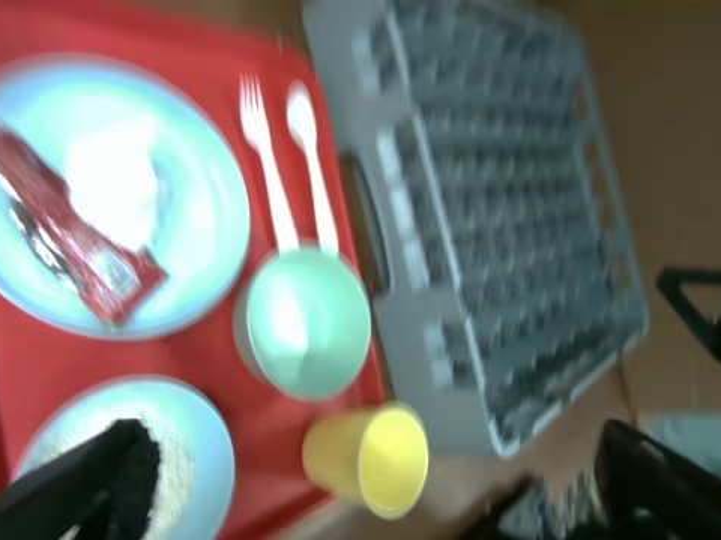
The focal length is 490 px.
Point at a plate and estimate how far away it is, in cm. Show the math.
Pixel: (56, 96)
Edge pixels: (95, 59), (95, 336)
Size in the image = 336 - 59 = 277 px
Physical size: about 18.6 cm
Distance from the camera = focal length * physical size / size in the image = 490 * 18.6 / 277 = 32.9 cm
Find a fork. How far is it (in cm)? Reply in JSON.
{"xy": [257, 132], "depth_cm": 41.9}
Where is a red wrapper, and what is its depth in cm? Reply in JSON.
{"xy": [120, 275], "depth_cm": 32.1}
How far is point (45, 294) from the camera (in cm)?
29.3
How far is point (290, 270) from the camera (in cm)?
41.0
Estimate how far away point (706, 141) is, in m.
0.738
